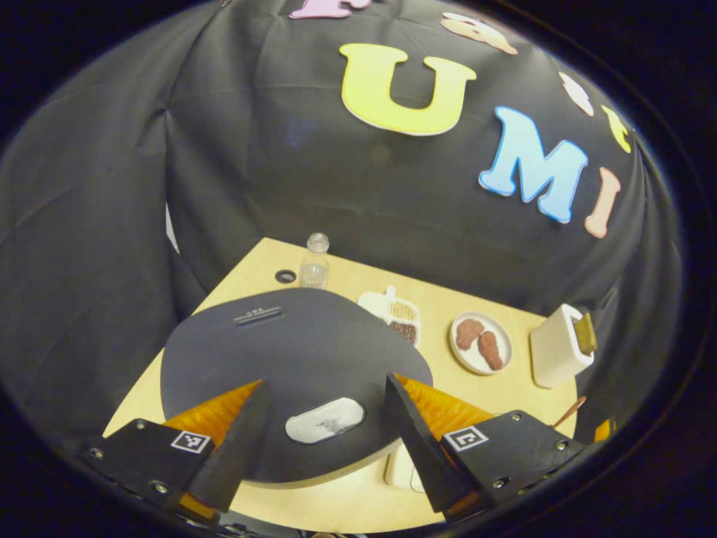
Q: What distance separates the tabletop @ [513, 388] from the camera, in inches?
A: About 17.7 in.
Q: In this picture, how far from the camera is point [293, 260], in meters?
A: About 0.706 m.
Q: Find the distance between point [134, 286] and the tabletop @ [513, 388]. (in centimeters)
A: About 120.0 cm.
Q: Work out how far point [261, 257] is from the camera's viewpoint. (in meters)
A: About 0.686 m.
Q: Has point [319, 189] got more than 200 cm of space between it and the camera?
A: No.
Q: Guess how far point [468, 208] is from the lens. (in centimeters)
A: About 61.5 cm.
